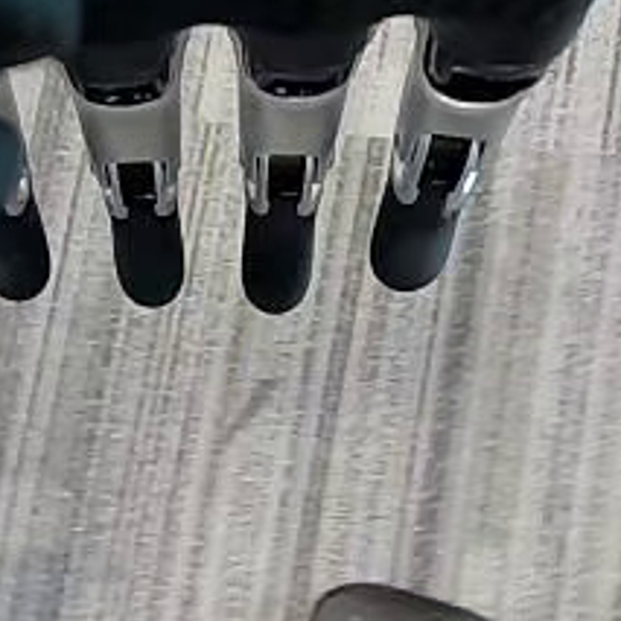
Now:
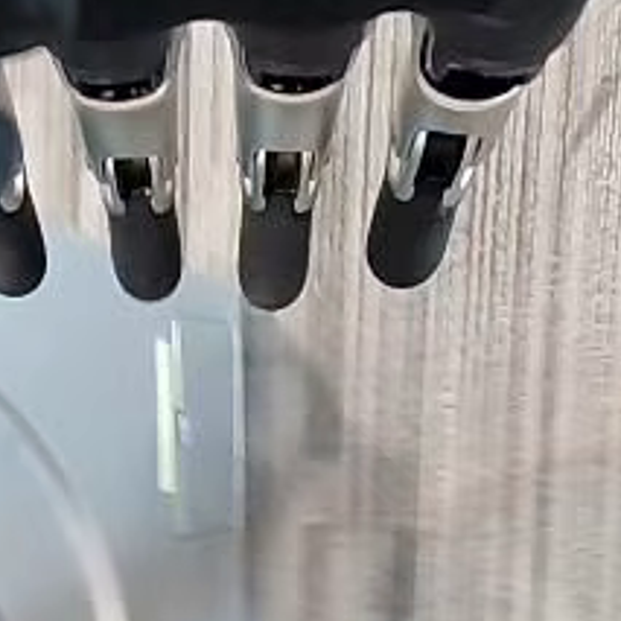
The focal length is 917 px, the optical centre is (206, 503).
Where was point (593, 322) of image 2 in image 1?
[225, 613]
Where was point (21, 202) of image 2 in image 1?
on the gripper
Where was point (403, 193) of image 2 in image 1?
on the gripper
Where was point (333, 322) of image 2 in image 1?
out of view
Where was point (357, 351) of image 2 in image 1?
out of view
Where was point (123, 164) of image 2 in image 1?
on the gripper
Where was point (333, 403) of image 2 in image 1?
out of view
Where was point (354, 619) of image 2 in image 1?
out of view
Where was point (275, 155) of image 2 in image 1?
on the gripper
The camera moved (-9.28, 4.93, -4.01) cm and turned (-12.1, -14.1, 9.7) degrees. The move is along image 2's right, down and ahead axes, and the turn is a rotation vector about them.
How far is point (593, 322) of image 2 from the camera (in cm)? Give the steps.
In image 1: (225, 613)
Lens distortion: small
Without the rotation = (225, 613) rotated by (12.1, 14.1, -9.7) degrees = (459, 394)
Shift in x = 459 - 593 = -134 px
Pixels from centre = 459 - 206 = 253 px
Depth = (focal length * move right - pixels from centre * move ahead) / shift = (917 * (-9.28) - 253 * (-4.01)) / (-134) = (-8509.76 - (-1014.53)) / (-134) = -7495.23 / (-134) = 55.9 cm
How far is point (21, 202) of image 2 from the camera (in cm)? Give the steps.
In image 1: it moves with the camera, so can't triangulate
Estimated depth: about 14.3 cm
